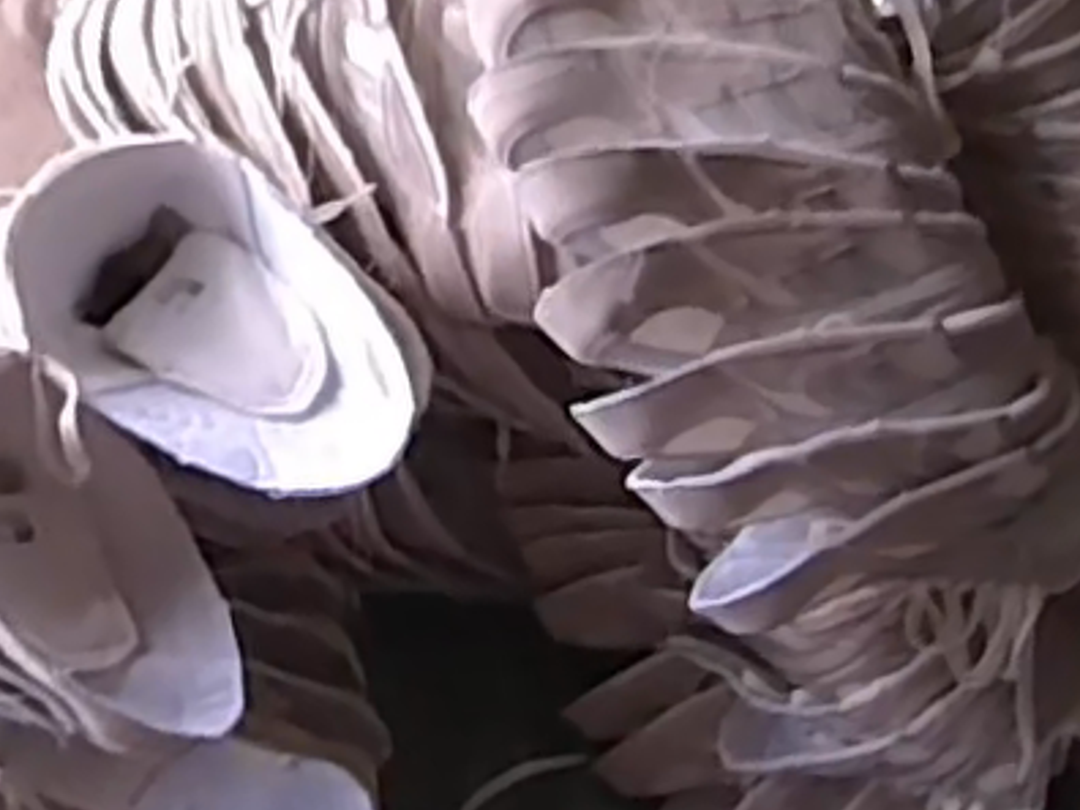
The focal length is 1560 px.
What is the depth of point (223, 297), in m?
0.744
